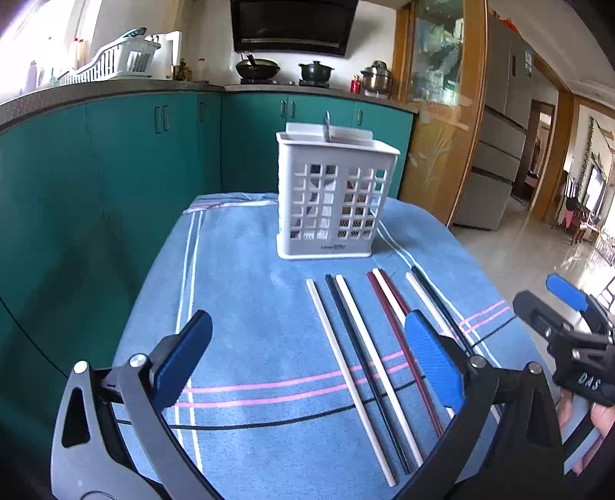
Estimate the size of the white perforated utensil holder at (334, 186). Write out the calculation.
True size ≈ 18.3 cm
Edge pixels: (337, 126), (338, 257)
Size in the image = √((338 - 337)² + (257 - 126)²) = 131 px
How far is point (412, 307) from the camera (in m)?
0.264
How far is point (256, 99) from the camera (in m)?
1.237
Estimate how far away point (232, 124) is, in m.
1.313
